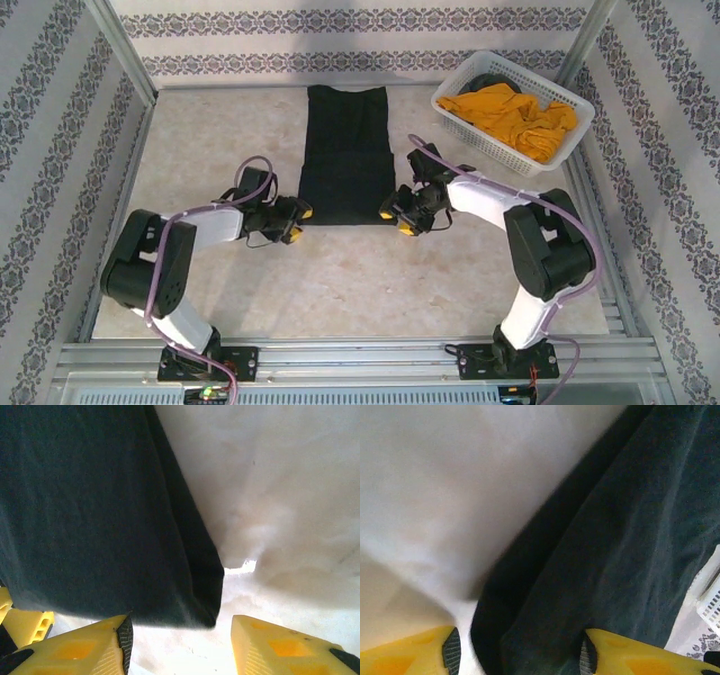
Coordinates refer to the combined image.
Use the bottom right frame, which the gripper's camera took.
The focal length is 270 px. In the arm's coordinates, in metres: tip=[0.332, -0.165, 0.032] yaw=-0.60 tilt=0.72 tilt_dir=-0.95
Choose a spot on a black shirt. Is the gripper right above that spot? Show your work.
Black shirt: at (633, 512)
Spot straight below the gripper: (520, 641)
Offset right in the image ≈ 0.050 m
Offset up in the image ≈ 0.034 m
Image right, in the arm's axes = (cos(yaw), sin(yaw)) = (cos(-0.60), sin(-0.60)) = (0.825, -0.565)
Image up, in the arm's axes = (-sin(yaw), cos(yaw)) = (0.565, 0.825)
Move = offset right · image right + offset up · image up = 0.050 · (0.825, -0.565) + 0.034 · (0.565, 0.825) = (0.060, 0.000) m
New position = tip + move = (0.332, -0.165) + (0.060, 0.000) = (0.392, -0.165) m
Length of the move = √(0.060² + 0.000²) = 0.060 m
Lined up (within 0.02 m)? 0.060 ≥ 0.02, so no
